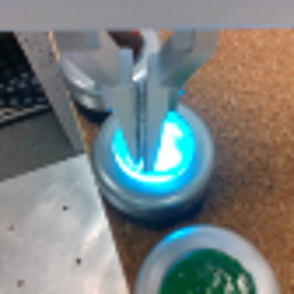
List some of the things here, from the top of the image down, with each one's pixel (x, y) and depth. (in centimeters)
round silver push light: [78, 82], 22.4 cm
round silver push light: [183, 166], 19.1 cm
silver metal plate: [54, 225], 66.3 cm
round silver push light: [204, 257], 17.0 cm

